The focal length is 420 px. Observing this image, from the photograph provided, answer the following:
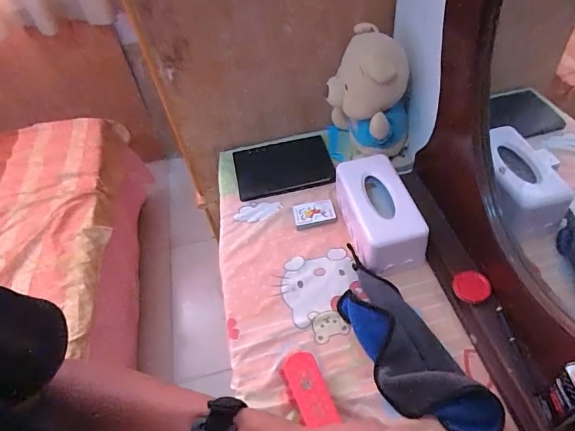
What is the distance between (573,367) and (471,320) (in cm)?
20.7

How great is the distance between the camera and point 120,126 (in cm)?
165.6

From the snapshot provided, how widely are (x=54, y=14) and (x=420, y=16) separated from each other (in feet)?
4.778

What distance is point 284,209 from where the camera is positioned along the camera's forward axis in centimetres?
95.8

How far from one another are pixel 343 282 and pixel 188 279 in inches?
46.07

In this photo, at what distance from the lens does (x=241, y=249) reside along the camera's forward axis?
2.943ft

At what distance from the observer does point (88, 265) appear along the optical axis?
1257 millimetres

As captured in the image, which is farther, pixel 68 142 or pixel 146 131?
pixel 146 131

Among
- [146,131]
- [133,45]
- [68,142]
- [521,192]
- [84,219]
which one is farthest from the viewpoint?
[146,131]

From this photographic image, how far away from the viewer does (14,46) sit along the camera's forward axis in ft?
5.438

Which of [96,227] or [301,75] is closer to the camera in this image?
[301,75]

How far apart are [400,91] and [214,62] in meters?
0.424

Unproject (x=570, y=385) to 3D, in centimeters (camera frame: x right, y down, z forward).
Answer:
(36.3, 21.9, 51.2)

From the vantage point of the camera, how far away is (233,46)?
3.082 ft

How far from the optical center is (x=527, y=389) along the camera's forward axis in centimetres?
62.7

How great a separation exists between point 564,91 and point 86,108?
2.013m

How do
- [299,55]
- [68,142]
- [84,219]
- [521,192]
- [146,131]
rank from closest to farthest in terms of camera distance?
[521,192]
[299,55]
[84,219]
[68,142]
[146,131]

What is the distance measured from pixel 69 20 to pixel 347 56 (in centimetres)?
131.1

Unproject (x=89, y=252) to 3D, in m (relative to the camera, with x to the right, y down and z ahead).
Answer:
(-0.589, 0.109, 1.282)

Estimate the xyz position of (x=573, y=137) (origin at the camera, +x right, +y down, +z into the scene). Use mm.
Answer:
(703, -192, 978)

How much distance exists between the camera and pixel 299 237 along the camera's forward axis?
902mm

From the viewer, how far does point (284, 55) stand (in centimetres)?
97.5

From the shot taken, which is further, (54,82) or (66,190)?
(54,82)
